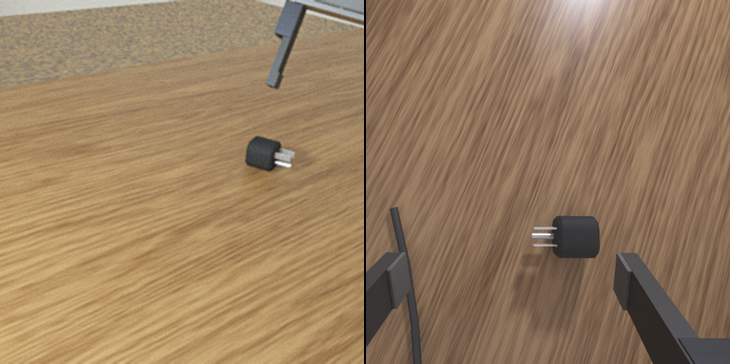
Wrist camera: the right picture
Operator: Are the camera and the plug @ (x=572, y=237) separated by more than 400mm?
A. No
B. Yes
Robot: A.
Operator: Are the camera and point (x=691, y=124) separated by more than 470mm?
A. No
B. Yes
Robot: A.
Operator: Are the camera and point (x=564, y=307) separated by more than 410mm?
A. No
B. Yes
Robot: A.
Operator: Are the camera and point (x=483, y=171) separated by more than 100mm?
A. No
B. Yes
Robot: B.
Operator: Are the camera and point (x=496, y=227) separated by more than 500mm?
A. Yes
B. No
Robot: B.
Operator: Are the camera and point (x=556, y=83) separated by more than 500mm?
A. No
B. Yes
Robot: A.
